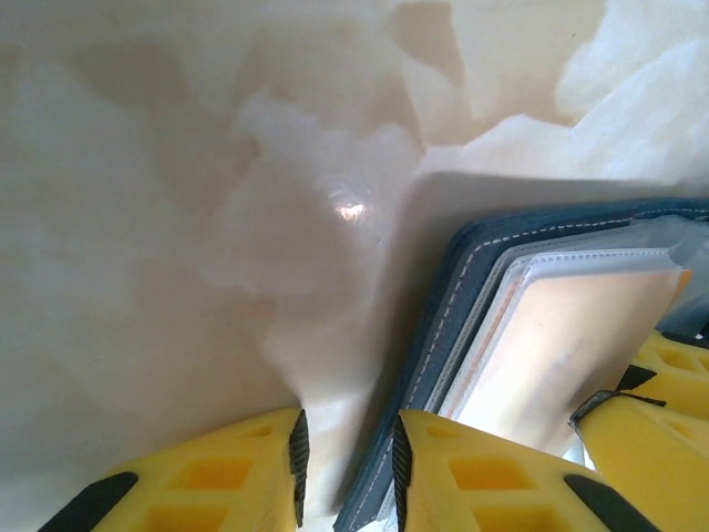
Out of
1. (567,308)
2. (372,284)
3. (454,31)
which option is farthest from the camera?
(567,308)

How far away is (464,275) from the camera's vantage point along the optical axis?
80mm

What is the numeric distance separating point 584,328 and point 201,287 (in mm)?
95

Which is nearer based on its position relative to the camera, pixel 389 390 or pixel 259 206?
pixel 259 206

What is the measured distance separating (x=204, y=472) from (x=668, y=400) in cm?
13.2

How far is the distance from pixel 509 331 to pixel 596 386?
0.178 feet

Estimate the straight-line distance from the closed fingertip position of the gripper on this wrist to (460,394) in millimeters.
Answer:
28

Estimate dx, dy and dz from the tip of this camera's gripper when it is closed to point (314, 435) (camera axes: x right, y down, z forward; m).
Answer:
(-0.008, 0.003, 0.005)

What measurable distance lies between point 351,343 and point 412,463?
0.025 metres

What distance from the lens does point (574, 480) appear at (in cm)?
6.2

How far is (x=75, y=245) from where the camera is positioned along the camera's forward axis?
5.2cm

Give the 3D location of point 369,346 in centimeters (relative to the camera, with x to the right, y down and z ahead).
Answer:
(0.5, 1.6, 9.0)

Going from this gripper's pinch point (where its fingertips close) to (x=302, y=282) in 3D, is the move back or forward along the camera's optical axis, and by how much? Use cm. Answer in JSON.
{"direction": "back", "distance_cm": 2.2}

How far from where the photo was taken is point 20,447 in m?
0.064

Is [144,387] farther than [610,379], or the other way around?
[610,379]

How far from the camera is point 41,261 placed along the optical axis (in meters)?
0.051

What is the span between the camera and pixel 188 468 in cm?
6.8

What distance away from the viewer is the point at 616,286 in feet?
0.344

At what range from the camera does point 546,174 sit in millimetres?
86

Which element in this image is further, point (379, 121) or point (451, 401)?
point (451, 401)

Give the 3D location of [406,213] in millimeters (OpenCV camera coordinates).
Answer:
(10, -10, 74)

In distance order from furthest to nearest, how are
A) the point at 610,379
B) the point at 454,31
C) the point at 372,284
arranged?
the point at 610,379, the point at 372,284, the point at 454,31

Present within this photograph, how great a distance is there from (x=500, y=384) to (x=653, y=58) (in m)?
0.076

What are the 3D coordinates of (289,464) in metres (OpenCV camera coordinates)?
(-0.010, 0.033, 0.073)

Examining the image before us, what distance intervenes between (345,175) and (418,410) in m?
0.050

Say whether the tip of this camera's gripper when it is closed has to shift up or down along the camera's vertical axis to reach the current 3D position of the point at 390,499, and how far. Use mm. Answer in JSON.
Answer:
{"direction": "down", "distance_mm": 29}

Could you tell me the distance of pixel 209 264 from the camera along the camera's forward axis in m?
0.061
